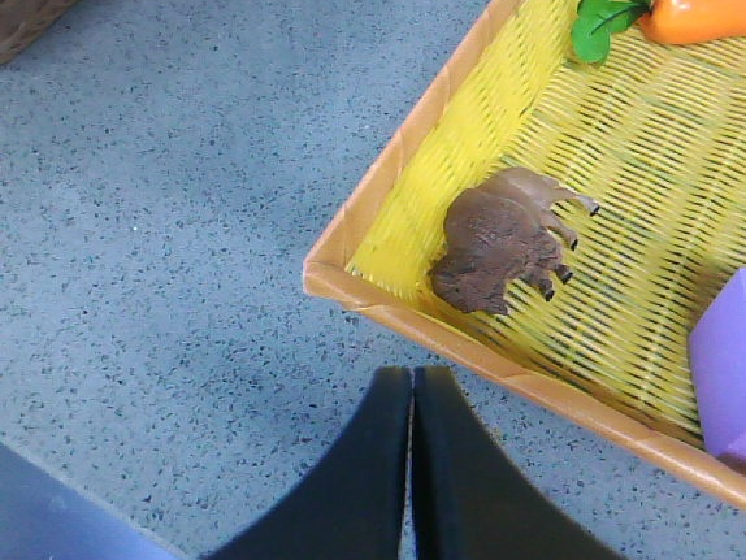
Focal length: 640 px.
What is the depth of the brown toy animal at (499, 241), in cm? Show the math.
Real span ≈ 5.9 cm
Edge pixels: (445, 219), (569, 270)
Apparent span = √((569 - 445)² + (270 - 219)²) = 134 px
Distance = focal length · real span / apparent span = 640 · 5.9 / 134 = 28.2 cm
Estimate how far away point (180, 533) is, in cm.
25.7
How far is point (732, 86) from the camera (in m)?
0.383
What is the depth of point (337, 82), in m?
0.374
